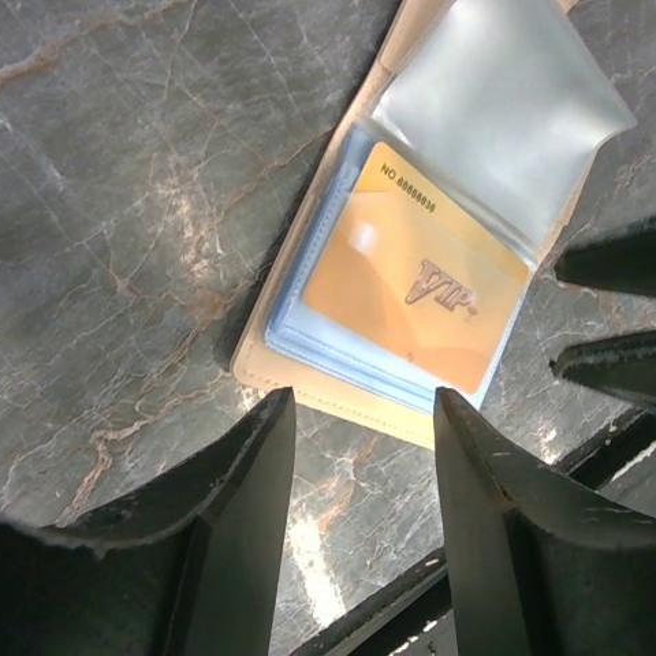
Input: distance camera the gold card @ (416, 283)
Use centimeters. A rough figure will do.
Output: approx. 19 cm
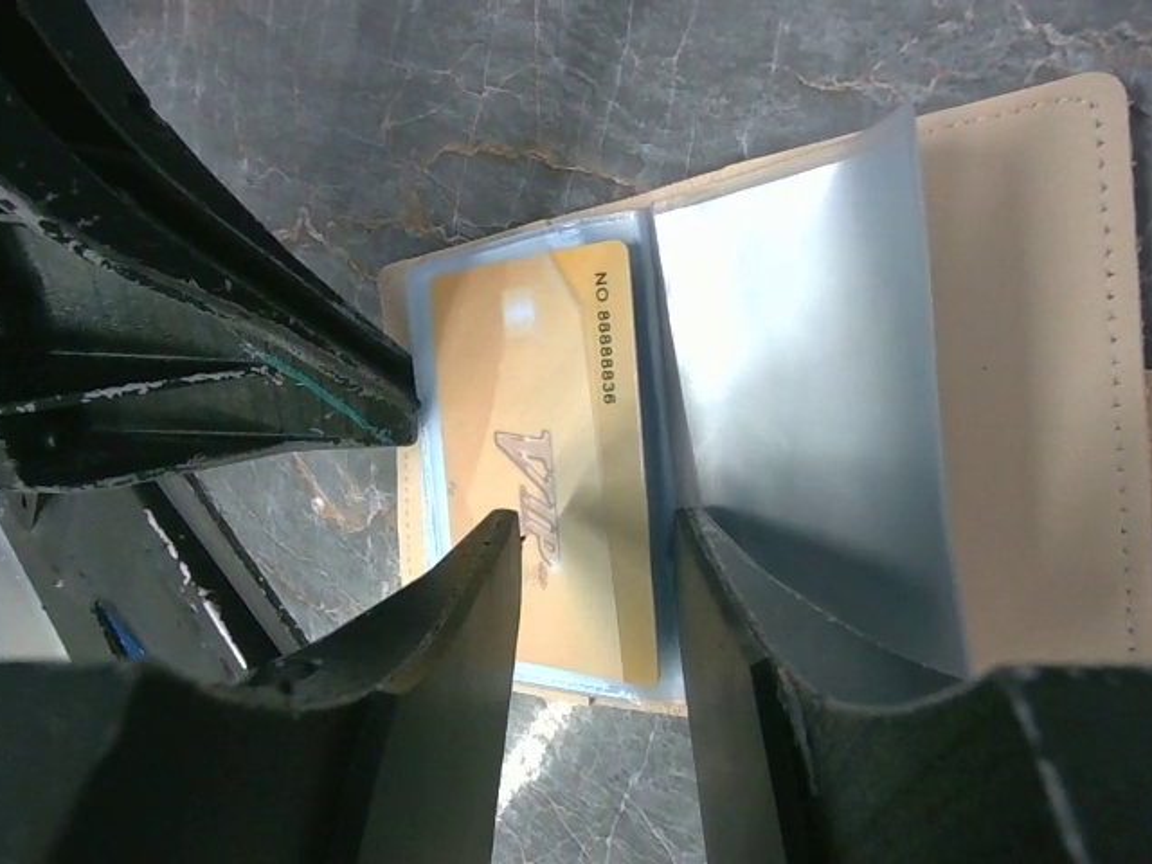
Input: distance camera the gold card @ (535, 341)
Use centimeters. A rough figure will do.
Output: approx. 16 cm
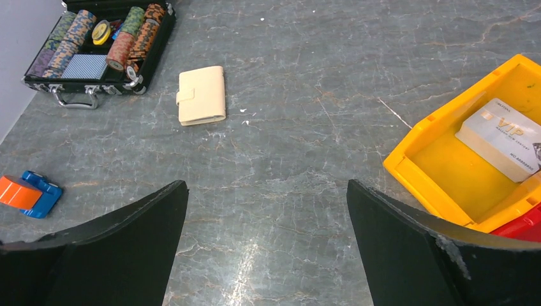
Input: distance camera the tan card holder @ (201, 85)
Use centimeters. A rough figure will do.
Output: approx. 47 cm
